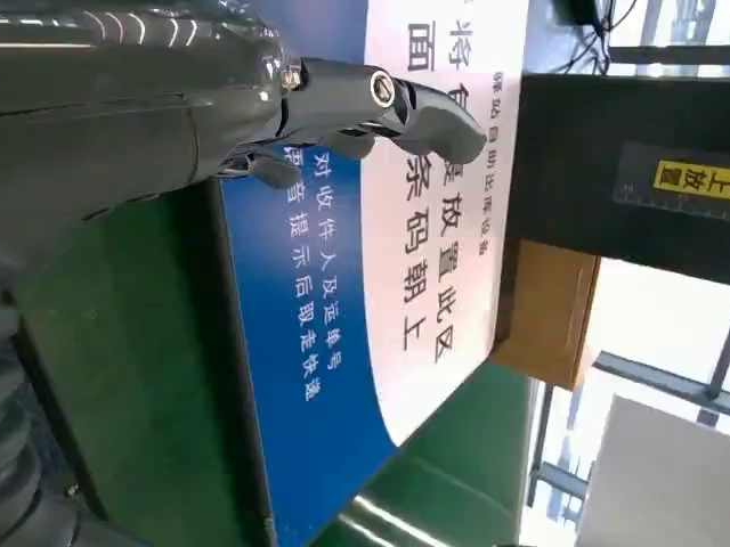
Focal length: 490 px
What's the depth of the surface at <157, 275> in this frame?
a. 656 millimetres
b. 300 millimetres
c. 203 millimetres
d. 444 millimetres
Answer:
c
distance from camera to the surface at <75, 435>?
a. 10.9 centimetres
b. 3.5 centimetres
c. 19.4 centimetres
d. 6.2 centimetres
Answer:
c
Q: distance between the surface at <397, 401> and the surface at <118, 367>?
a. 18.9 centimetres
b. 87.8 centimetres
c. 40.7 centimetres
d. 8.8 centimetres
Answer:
a
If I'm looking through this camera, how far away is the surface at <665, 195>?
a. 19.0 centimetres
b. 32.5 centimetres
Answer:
b
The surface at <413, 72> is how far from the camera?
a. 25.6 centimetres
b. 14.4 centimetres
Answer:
a
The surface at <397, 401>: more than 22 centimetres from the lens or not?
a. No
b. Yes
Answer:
b
